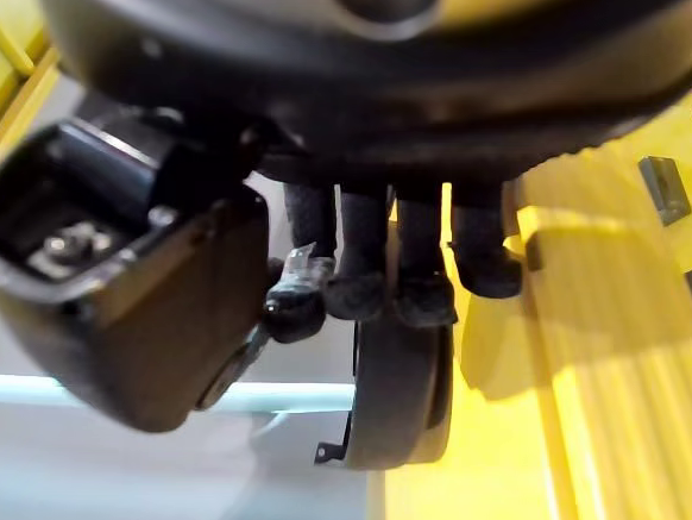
Relative to the camera, is the spot at (532, 256) nearer than the spot at (494, 41)? Answer yes or no.
Answer: no
Compute the depth difference, the spot at (469, 432) minus the spot at (667, 380). Use meters.
Answer: around 0.062 m
How far does the spot at (371, 113) lie from the point of view of this shot? Use meters.
Answer: around 0.051 m
Checking: how far is the spot at (530, 481) from my camera right now? Use meters.
Answer: around 0.065 m
In this picture, how far from the camera is the spot at (655, 331)? Use meters.
Answer: around 0.065 m
Next, the distance between the spot at (371, 113) and the spot at (469, 432). Use meters.
Answer: around 0.115 m
How far from the spot at (667, 380) is the spot at (494, 41)? Use meters.
Answer: around 0.063 m
How far would I have to move to get from the spot at (530, 481) to the spot at (532, 256) in a straight line? Use meters.
Answer: around 0.055 m
